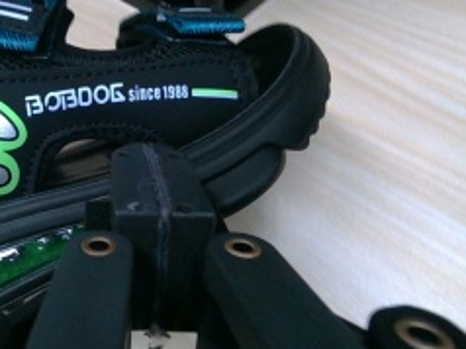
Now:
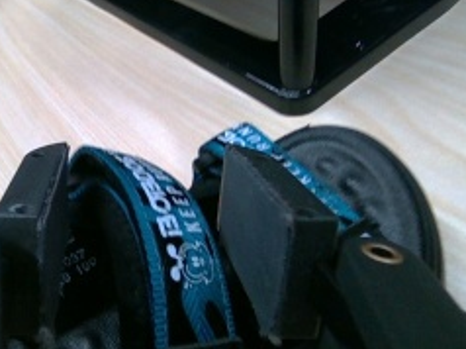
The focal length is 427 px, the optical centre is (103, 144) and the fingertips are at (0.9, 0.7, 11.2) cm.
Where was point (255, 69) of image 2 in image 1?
out of view
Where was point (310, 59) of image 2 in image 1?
out of view
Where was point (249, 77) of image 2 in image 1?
[164, 5]
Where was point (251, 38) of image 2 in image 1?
out of view
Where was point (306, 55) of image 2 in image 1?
out of view
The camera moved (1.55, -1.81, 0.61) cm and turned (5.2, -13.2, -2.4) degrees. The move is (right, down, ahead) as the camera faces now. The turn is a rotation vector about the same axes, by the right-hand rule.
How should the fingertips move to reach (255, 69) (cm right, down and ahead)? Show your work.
Match in image 1: out of view, so can't triangulate
Depth: about 22.7 cm
Right of the camera = (x - centre x) * depth / focal length = (255 - 103) * 22.7 / 427 = 8.1 cm
Down from the camera = (y - centre y) * depth / focal length = (69 - 144) * 22.7 / 427 = -4.0 cm
From the fingertips = (right, down, depth) - fingertips = (8.1, -4.0, 22.7) - (0.9, 0.7, 11.2) = (7.2, -4.7, 11.5) cm
Between the fingers? no
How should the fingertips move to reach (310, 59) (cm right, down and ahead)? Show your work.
Match in image 1: out of view, so can't triangulate
Depth: about 19.8 cm
Right of the camera = (x - centre x) * depth / focal length = (310 - 103) * 19.8 / 427 = 9.6 cm
Down from the camera = (y - centre y) * depth / focal length = (59 - 144) * 19.8 / 427 = -3.9 cm
From the fingertips = (right, down, depth) - fingertips = (9.6, -3.9, 19.8) - (0.9, 0.7, 11.2) = (8.7, -4.6, 8.6) cm
Between the fingers? no
